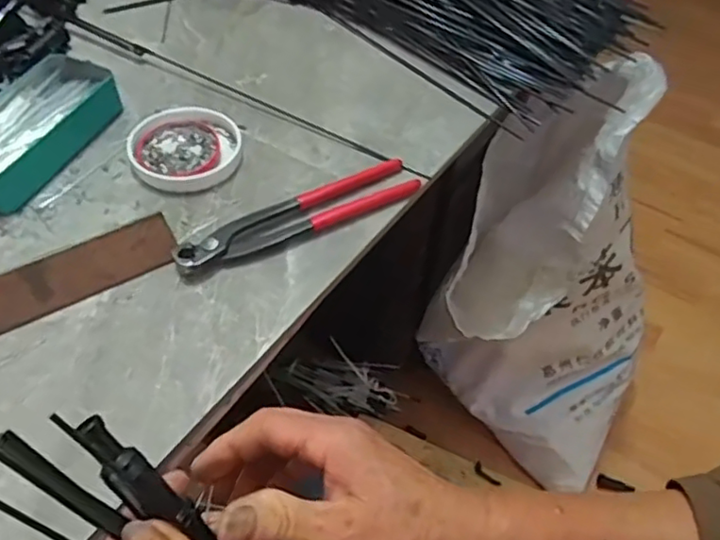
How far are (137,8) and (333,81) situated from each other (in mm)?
246

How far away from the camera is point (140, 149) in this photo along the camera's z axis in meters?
0.526

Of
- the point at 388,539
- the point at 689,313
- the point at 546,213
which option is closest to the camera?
the point at 388,539

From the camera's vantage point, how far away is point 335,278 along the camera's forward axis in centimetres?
47.2

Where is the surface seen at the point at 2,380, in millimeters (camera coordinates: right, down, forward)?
(-224, 69, 402)

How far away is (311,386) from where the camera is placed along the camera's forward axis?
1.228 m

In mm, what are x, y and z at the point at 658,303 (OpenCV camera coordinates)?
(713, 80, 1471)

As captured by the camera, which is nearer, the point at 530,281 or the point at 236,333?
the point at 236,333

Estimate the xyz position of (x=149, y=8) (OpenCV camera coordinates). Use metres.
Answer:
(-0.227, -0.283, 0.688)

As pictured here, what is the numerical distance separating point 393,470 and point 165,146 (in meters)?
0.360

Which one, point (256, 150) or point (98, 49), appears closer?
point (256, 150)

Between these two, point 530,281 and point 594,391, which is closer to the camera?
point 530,281

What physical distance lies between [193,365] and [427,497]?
19.0 cm

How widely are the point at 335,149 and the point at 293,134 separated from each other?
42 millimetres

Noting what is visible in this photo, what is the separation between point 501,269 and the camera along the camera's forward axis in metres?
0.874

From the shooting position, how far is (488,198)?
2.884 ft

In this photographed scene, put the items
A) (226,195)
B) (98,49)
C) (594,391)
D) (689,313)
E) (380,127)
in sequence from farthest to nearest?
(689,313), (594,391), (98,49), (380,127), (226,195)

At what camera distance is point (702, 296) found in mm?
1549

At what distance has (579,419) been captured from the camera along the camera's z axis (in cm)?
114.9

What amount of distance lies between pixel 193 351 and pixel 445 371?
0.783 meters

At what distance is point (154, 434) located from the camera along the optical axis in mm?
384

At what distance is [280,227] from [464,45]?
29.9 cm

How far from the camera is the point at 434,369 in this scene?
3.922 ft
